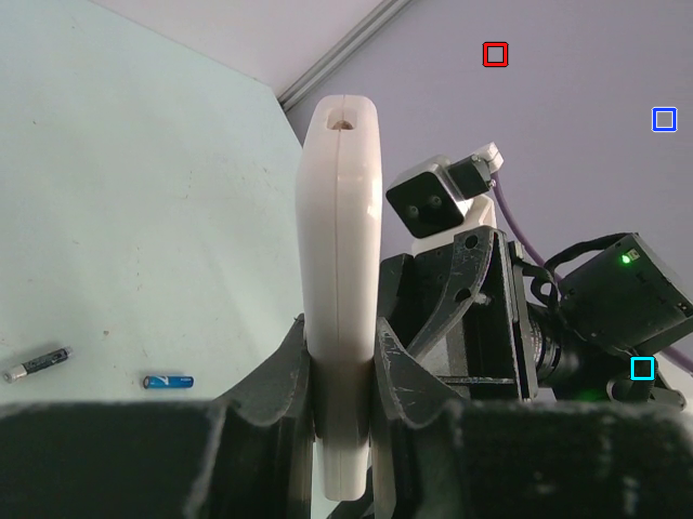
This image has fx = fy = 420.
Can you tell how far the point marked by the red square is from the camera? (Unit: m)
0.750
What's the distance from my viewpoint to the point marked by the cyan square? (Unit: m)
0.279
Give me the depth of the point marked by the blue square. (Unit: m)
0.645
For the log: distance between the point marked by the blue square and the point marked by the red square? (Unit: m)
0.291
